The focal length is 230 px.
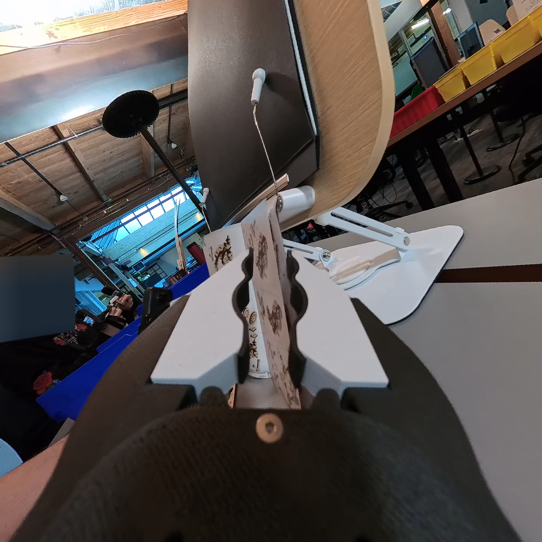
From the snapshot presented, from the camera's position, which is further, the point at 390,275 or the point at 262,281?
the point at 390,275

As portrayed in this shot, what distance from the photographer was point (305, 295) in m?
0.10

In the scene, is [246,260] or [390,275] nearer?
[246,260]

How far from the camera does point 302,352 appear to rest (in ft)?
0.23

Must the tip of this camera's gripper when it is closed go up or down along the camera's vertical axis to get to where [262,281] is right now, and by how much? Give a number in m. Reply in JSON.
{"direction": "down", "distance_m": 0.023}

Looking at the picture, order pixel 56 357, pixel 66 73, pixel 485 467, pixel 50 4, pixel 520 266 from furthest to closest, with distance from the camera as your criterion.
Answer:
pixel 66 73, pixel 50 4, pixel 56 357, pixel 520 266, pixel 485 467

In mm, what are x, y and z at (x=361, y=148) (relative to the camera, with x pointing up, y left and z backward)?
(65, -48, -120)

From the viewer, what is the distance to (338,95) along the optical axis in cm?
12.3

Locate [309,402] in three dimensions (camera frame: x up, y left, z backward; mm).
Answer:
(-91, -27, -158)

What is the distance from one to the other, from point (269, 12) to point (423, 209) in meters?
2.03

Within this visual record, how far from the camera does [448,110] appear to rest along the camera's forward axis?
116.0cm

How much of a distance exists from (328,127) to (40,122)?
8.888ft

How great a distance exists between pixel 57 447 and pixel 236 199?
38.5cm

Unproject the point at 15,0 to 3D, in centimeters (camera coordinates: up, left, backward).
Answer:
(158.0, 149.2, -133.0)

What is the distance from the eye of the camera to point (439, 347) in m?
0.16

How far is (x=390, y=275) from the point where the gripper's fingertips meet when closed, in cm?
17.1

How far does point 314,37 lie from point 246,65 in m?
0.08

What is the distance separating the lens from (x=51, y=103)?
180.6cm

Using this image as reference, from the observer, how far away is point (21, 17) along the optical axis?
1.42 meters

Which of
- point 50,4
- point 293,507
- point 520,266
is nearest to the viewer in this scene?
point 293,507

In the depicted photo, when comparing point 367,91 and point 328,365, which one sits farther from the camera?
point 367,91

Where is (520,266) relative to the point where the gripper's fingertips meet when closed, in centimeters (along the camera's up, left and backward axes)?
(-1.1, -18.8, -1.9)

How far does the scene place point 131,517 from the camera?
3.8 cm

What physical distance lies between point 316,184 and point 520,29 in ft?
4.57

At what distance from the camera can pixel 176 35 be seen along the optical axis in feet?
7.46

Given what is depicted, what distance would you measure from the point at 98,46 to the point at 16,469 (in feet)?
9.80

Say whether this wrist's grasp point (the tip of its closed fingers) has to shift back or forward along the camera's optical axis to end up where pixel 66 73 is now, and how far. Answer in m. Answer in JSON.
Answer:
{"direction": "forward", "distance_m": 1.691}
